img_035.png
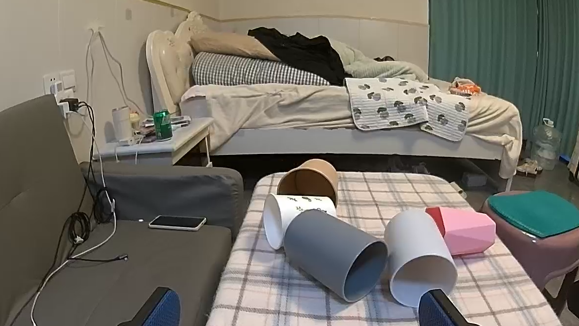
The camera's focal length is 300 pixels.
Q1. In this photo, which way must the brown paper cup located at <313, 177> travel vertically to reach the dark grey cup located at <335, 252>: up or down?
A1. down

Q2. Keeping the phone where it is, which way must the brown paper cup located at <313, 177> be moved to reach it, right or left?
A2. left

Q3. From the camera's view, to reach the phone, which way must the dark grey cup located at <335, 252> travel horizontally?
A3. left

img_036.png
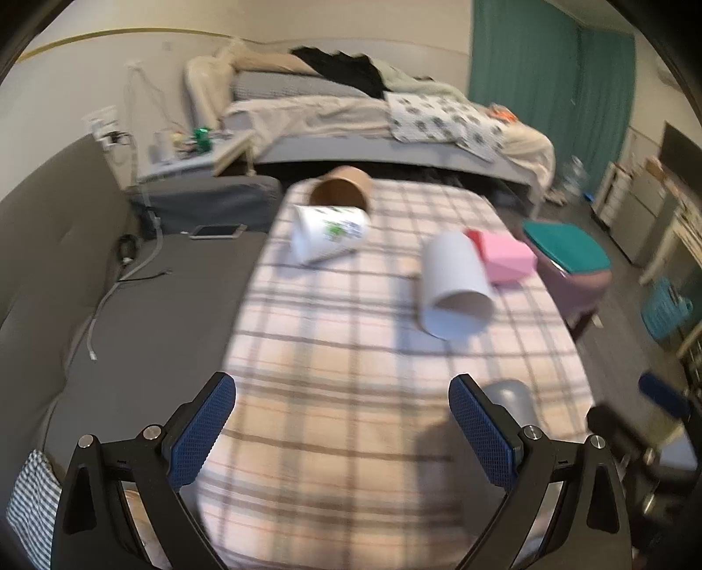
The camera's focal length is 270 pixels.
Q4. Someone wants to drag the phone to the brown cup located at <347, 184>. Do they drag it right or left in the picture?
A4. right

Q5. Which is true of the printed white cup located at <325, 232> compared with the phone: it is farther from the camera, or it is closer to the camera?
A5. closer

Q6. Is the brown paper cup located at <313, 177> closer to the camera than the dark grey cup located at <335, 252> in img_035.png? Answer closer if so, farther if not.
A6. farther

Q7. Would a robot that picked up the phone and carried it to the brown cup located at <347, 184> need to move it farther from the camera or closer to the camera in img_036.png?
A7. closer

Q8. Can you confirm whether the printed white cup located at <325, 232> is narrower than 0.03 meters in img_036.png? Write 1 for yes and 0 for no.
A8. 0

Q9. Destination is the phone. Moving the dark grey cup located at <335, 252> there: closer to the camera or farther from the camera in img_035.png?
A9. farther

